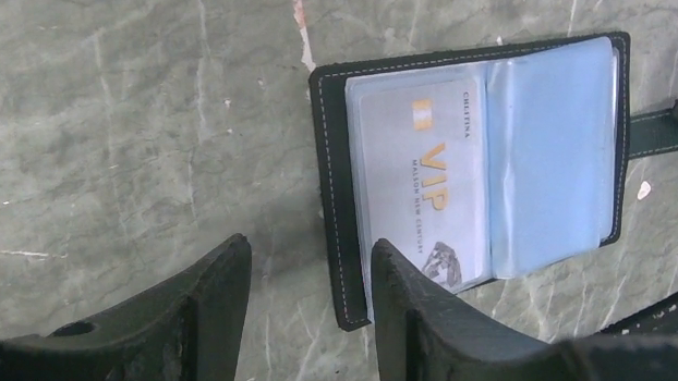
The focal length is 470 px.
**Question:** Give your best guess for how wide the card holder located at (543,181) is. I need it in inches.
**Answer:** My estimate is 3.9 in.

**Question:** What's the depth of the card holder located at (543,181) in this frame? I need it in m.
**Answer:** Around 0.206 m.

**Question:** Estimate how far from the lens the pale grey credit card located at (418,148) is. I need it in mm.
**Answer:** Estimated at 180 mm.

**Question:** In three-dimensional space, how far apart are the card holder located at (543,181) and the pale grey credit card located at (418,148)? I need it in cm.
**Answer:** About 6.7 cm.

